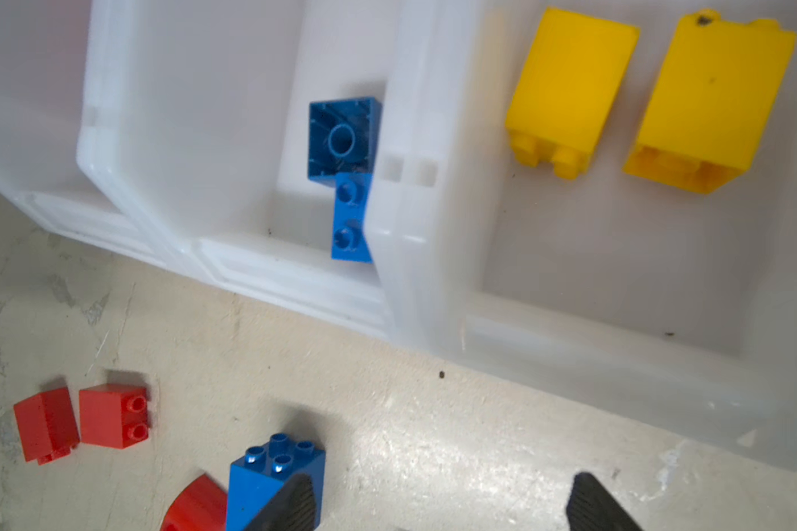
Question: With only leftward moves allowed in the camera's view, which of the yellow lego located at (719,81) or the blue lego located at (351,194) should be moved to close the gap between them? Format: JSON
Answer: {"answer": "the yellow lego"}

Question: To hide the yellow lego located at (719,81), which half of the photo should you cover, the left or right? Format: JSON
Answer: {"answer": "right"}

